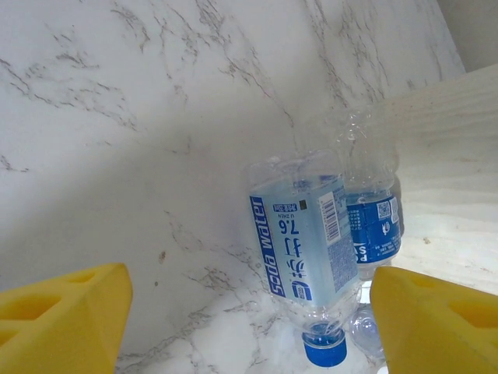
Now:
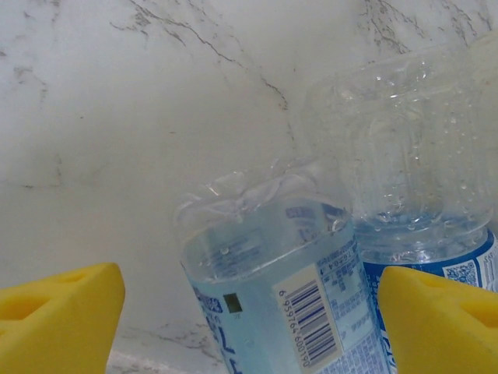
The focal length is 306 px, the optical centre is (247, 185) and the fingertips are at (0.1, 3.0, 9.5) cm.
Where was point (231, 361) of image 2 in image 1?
[294, 239]
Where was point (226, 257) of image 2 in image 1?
[294, 187]
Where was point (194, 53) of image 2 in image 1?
[254, 90]
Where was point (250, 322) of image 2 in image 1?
[309, 214]
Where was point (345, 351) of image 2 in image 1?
[341, 237]
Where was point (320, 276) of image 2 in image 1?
[333, 198]
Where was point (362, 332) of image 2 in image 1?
[347, 229]
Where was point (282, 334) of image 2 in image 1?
[321, 221]
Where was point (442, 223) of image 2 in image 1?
[376, 182]
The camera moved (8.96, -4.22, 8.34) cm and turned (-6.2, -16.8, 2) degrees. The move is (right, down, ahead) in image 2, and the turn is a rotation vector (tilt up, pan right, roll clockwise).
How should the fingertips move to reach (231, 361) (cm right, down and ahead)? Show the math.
Same point in image 1: (294, 239)
Lens distortion: small
Without the rotation = (294, 239) rotated by (6.2, 16.8, -2) degrees = (393, 205)
Disparity in x = 393 - 231 = 162 px
Pixels from centre = 393 - 247 = 146 px
Depth = (focal length · move right - pixels from centre · move ahead) / disparity = (306 · 8.96 - 146 · 8.34) / 162 = (2741.76 - 1217.64) / 162 = 1524.12 / 162 = 9.4 cm
Right of the camera = (x - centre x) · depth / focal length = (231 - 247) · 9.4 / 306 = -0.5 cm
Down from the camera = (y - centre y) · depth / focal length = (361 - 185) · 9.4 / 306 = 5.4 cm
From the fingertips = (right, down, depth) - fingertips = (-0.5, 5.4, 9.4) - (0.1, 3.0, 9.5) = (-0.6, 2.4, -0.1) cm
If I closed now, would that point be between the fingertips? no
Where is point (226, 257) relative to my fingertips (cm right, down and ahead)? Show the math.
Same point in image 1: (294, 187)
Lens distortion: small
Without the rotation = (294, 187) rotated by (6.2, 16.8, -2) degrees = (393, 149)
Disparity in x = 393 - 226 = 167 px
Pixels from centre = 393 - 247 = 146 px
Depth = (focal length · move right - pixels from centre · move ahead) / disparity = (306 · 8.96 - 146 · 8.34) / 167 = (2741.76 - 1217.64) / 167 = 1524.12 / 167 = 9.1 cm
Right of the camera = (x - centre x) · depth / focal length = (226 - 247) · 9.1 / 306 = -0.6 cm
Down from the camera = (y - centre y) · depth / focal length = (257 - 185) · 9.1 / 306 = 2.1 cm
From the fingertips = (right, down, depth) - fingertips = (-0.6, 2.1, 9.1) - (0.1, 3.0, 9.5) = (-0.7, -0.9, -0.4) cm
If I closed now, would that point be between the fingertips? yes
